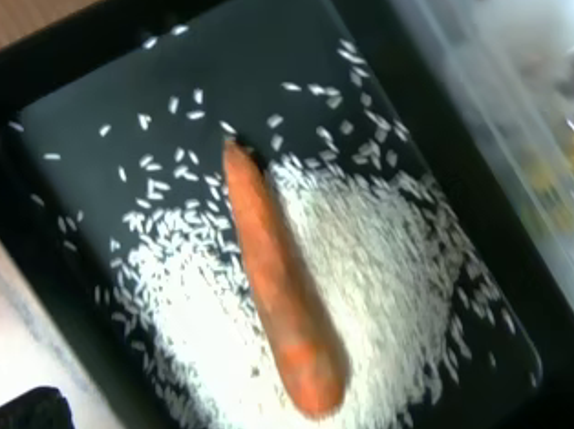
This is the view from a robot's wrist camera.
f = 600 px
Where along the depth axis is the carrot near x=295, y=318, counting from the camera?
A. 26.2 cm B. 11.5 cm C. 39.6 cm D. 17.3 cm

A

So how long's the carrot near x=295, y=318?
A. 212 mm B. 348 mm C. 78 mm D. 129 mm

D

